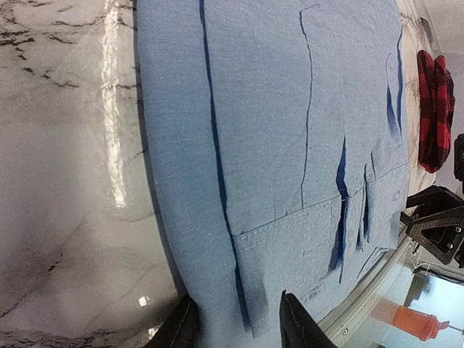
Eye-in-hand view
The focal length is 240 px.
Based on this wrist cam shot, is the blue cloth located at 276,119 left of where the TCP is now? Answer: no
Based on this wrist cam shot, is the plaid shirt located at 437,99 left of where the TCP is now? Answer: no
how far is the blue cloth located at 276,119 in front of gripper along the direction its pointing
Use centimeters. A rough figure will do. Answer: 5 cm
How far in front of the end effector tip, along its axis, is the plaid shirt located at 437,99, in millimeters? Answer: 245 mm
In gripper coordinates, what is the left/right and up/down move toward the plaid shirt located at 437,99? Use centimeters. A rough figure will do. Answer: right: 31 cm; up: 8 cm
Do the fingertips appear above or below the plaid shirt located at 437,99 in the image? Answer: below
